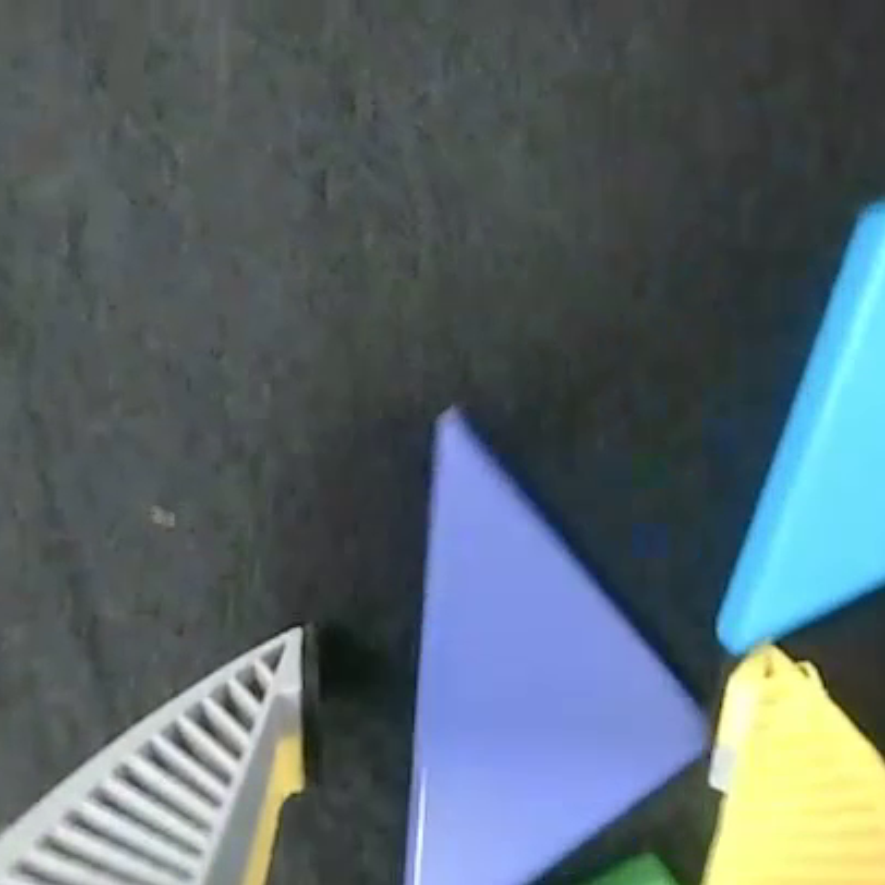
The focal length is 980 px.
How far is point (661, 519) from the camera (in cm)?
12.1
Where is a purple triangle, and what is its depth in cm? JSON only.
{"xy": [554, 720], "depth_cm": 12.6}
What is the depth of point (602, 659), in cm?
12.4
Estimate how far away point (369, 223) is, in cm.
11.6
